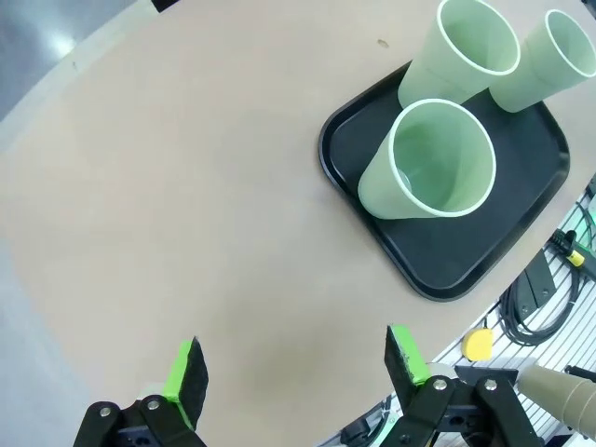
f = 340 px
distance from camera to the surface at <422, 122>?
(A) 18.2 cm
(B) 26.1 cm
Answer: B
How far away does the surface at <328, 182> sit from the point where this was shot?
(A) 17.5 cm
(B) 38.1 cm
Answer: B
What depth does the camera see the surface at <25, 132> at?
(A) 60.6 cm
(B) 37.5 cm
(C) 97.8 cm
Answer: B
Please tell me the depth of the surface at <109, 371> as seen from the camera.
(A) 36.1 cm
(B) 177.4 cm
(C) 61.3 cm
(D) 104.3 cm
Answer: A
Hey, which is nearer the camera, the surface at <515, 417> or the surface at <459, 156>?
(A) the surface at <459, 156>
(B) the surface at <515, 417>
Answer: B
